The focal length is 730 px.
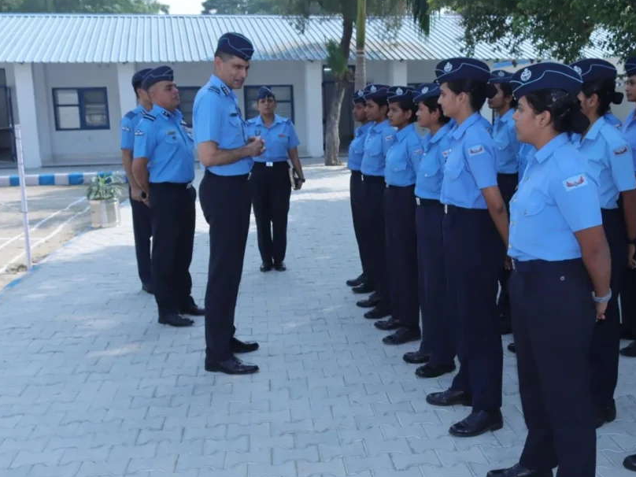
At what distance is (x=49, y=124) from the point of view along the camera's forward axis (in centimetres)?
2353

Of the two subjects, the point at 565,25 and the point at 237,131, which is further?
the point at 565,25

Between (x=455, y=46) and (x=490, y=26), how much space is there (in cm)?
1294

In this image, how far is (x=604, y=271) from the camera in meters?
2.74

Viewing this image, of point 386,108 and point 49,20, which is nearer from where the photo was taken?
point 386,108

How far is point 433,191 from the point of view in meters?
4.47

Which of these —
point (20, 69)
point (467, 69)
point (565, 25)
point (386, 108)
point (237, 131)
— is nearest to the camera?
point (467, 69)

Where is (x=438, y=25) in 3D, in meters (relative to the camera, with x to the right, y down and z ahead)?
(4.36, -7.67, 26.03)

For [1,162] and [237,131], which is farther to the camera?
[1,162]

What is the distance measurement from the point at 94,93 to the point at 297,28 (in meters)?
7.27

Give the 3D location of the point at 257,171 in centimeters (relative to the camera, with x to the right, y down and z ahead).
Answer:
(-65, -73, 793)

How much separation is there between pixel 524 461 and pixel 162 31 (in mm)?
23801

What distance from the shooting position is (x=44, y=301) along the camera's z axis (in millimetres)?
7206

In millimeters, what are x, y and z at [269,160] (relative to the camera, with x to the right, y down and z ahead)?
(-515, -833, 7877)

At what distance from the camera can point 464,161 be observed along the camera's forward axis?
376cm

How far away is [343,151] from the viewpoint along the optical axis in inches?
1014

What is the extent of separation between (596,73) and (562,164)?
1.68 metres

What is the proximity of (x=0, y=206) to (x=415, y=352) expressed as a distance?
12007 millimetres

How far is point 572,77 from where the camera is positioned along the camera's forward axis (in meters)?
2.78

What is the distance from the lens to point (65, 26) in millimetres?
24844

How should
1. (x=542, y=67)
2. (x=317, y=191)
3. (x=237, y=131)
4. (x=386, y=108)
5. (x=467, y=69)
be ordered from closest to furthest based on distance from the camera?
(x=542, y=67), (x=467, y=69), (x=237, y=131), (x=386, y=108), (x=317, y=191)

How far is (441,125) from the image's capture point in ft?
15.5

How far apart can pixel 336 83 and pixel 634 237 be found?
54.6 ft
